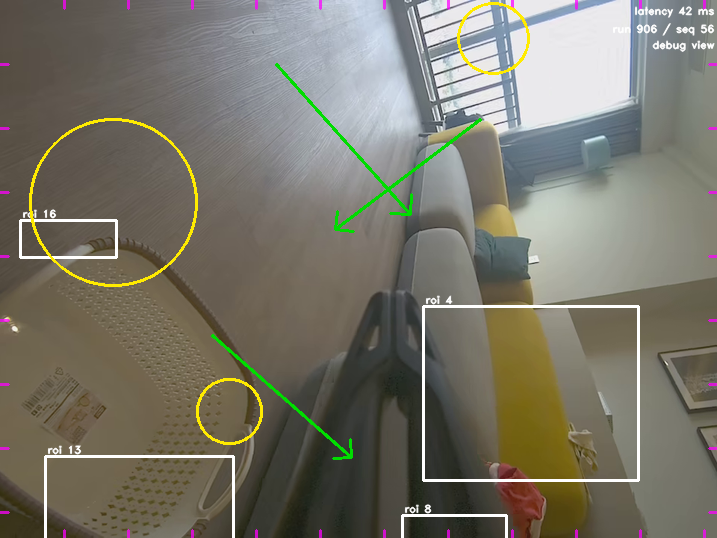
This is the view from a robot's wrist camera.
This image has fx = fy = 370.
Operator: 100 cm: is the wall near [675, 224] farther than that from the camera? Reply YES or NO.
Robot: YES.
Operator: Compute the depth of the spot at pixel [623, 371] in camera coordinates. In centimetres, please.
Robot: 205 cm.
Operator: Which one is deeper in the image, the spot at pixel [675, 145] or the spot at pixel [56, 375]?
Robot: The spot at pixel [675, 145].
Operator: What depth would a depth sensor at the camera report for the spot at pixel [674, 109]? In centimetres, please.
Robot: 283 cm.
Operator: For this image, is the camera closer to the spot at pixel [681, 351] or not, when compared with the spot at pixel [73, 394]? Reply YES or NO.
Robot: NO.
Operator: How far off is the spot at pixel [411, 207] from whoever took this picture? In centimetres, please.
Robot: 211 cm.
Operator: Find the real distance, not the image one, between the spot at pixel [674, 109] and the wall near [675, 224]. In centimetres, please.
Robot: 129 cm.
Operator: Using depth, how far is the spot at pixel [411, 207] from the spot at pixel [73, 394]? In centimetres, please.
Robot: 184 cm.
